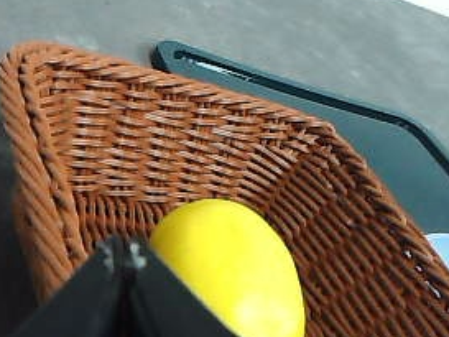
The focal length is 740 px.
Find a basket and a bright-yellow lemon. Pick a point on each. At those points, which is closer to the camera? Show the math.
Basket: pixel (129, 129), depth ≈ 34.1 cm
Bright-yellow lemon: pixel (236, 276), depth ≈ 25.1 cm
Compare the depths: 25.1 < 34.1
Closer: bright-yellow lemon
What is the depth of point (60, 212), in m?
0.23
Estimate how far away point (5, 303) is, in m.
0.28
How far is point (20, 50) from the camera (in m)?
0.30
